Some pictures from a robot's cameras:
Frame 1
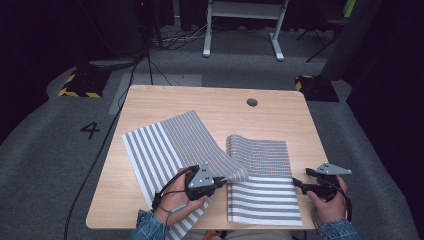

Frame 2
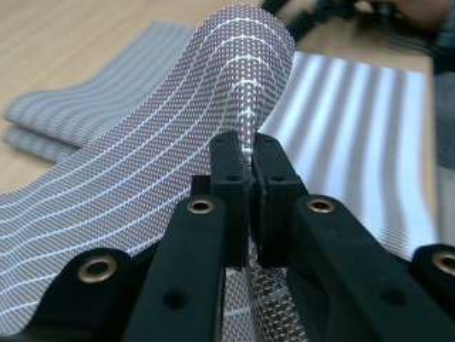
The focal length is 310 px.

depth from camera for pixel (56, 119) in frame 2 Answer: approximately 22.8 cm
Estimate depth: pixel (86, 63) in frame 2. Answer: approximately 33.3 cm
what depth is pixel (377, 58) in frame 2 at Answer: approximately 32.3 cm
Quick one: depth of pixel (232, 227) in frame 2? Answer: approximately 8.6 cm
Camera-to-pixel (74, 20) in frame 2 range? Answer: approximately 39.8 cm
